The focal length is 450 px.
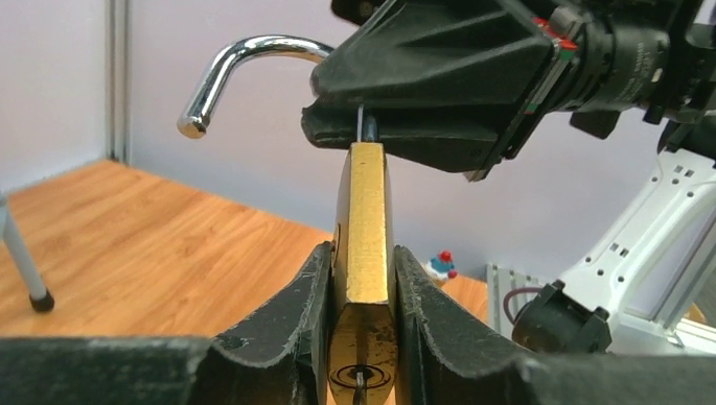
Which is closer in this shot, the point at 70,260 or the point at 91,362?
the point at 91,362

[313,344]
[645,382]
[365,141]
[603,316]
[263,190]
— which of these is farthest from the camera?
[263,190]

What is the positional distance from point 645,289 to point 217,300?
0.65 meters

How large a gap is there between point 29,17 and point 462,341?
795mm

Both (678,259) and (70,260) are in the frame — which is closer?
(70,260)

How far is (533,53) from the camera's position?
14.7 centimetres

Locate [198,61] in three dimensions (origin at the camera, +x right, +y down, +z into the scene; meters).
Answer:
(-0.276, -0.245, 0.785)

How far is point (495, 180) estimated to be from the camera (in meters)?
0.73

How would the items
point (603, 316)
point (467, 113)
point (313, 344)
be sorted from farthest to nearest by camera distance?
1. point (603, 316)
2. point (467, 113)
3. point (313, 344)

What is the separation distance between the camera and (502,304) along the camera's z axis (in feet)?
2.23

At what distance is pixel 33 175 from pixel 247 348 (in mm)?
815

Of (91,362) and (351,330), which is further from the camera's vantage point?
(351,330)

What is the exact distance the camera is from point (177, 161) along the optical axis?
871 mm

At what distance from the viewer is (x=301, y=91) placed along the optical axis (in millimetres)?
758

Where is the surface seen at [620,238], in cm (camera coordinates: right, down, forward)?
(25.9, 3.6, 43.7)

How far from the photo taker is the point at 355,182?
0.369 feet

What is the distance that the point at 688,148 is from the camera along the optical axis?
44.4 cm

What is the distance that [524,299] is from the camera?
703mm

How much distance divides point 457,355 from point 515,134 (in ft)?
0.43

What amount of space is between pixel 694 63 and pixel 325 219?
653 mm

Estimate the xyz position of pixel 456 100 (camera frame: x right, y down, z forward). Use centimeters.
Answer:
(3.3, -3.4, 15.0)

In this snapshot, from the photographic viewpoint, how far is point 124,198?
0.72 meters

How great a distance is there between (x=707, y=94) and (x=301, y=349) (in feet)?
0.93
